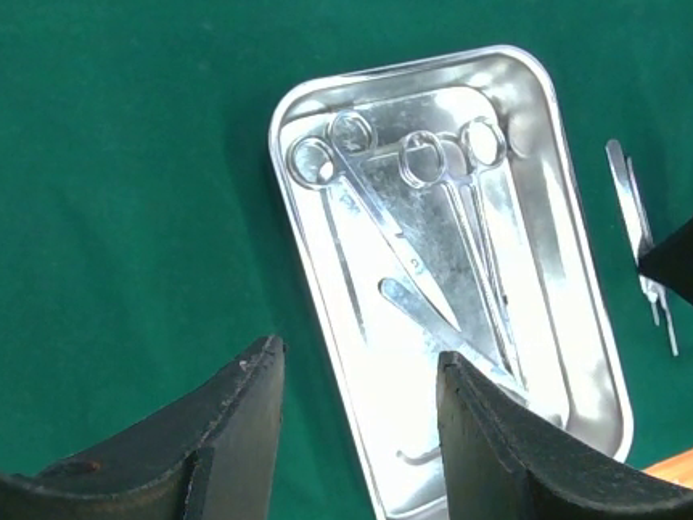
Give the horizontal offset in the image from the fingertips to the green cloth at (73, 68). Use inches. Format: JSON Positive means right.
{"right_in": -5.3}
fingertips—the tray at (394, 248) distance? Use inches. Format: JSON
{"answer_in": 7.9}
